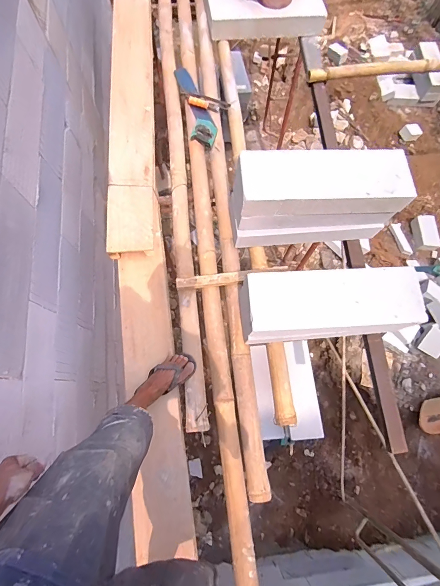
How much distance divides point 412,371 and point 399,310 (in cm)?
153.2

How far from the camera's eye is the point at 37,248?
3.632ft

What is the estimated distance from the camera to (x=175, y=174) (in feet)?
4.485

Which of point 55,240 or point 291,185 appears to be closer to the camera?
point 291,185

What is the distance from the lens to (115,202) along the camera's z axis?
1229 millimetres

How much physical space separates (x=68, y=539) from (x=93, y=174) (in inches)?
66.61

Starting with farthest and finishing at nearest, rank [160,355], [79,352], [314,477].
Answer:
[314,477] > [79,352] > [160,355]

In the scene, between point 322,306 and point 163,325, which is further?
point 163,325

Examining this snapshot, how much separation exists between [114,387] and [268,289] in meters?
1.136

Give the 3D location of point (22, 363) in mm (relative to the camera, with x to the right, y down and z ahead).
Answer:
(-595, 215, 961)

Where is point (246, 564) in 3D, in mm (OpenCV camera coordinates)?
(78, 793, 928)

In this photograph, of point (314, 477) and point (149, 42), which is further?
point (314, 477)

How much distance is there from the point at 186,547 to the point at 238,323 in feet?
2.334

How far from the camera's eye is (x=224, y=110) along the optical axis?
1.440 meters

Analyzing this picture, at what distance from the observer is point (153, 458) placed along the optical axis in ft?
3.437

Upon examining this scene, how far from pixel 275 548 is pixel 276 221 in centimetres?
240.2

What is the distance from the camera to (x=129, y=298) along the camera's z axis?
117.7 cm

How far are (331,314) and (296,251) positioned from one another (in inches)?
73.78

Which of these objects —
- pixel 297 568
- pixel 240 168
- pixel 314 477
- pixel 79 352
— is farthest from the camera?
pixel 314 477

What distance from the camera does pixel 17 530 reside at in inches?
17.55

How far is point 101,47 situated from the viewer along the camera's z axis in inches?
78.89

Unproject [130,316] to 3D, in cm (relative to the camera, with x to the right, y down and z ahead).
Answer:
(-33.0, 8.8, 117.0)

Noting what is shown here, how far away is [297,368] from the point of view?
196.3 cm
